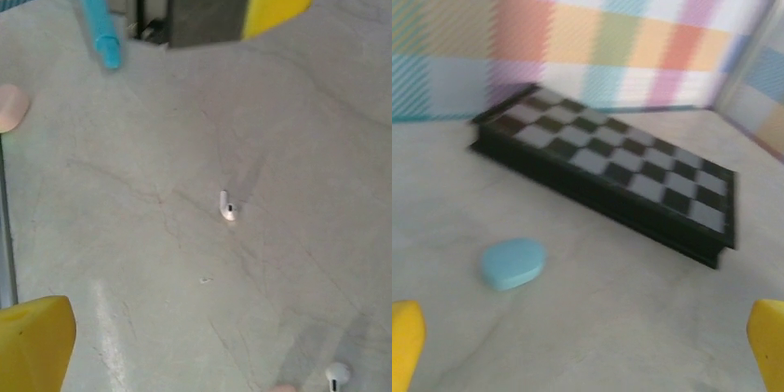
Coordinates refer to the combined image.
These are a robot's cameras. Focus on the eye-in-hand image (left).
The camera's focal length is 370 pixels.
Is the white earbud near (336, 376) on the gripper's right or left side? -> Right
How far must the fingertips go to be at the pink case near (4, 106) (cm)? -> Roughly 44.0 cm
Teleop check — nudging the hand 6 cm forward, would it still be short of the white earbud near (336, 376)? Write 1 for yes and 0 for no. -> 1
